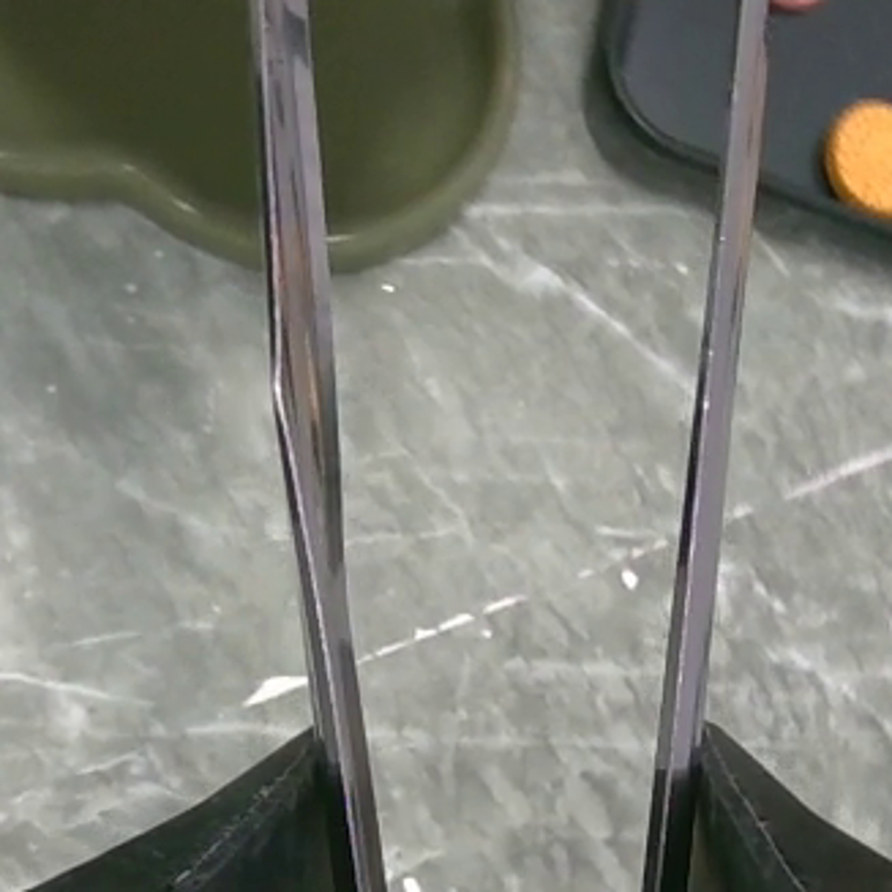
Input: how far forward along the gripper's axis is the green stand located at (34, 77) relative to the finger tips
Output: 10.8 inches
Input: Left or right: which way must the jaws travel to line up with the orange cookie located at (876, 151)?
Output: right
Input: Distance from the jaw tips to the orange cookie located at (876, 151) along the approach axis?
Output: 14.0 inches
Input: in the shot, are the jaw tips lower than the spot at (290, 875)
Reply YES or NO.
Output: NO
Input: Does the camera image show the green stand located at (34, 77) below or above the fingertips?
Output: above
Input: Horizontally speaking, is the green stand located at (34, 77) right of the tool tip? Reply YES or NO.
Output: NO
